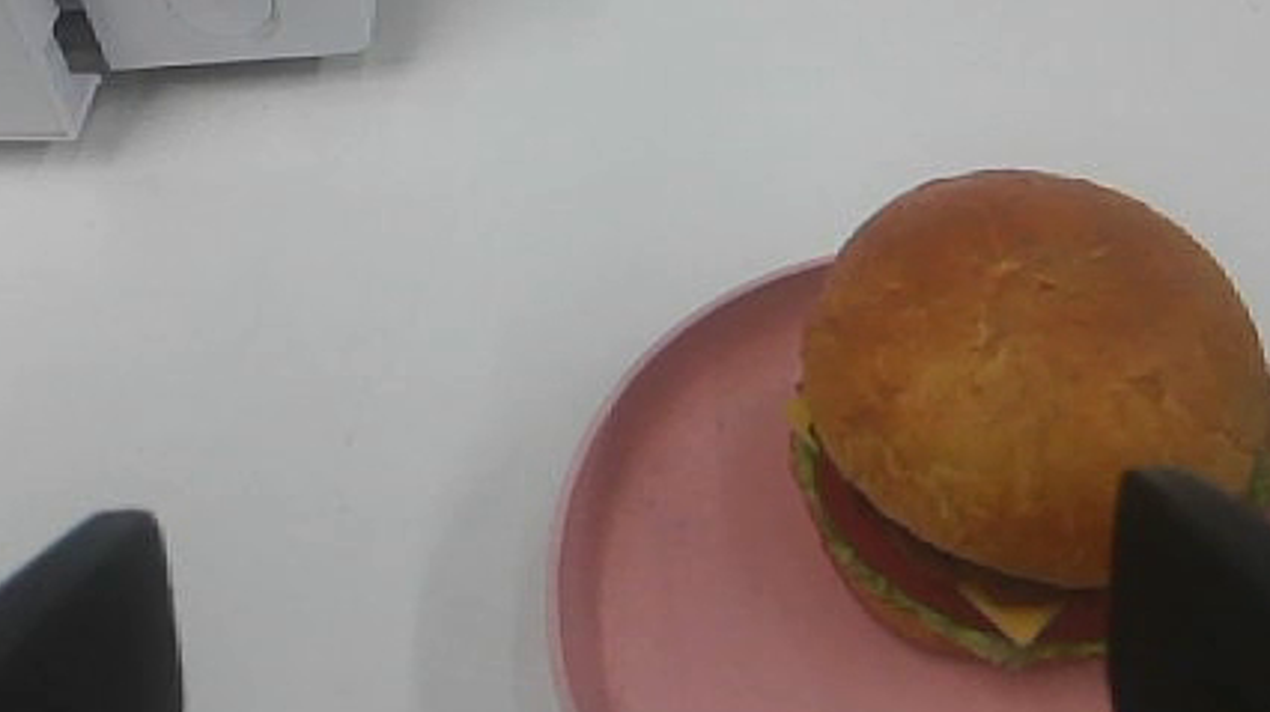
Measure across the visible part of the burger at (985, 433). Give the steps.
Physical size ≈ 11.3 cm
Edge pixels: (834, 566), (1200, 246)
Size in the image = √((1200 - 834)² + (566 - 246)²) = 486 px
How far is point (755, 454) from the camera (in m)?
0.406
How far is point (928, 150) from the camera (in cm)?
49.3
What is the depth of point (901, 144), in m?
0.496
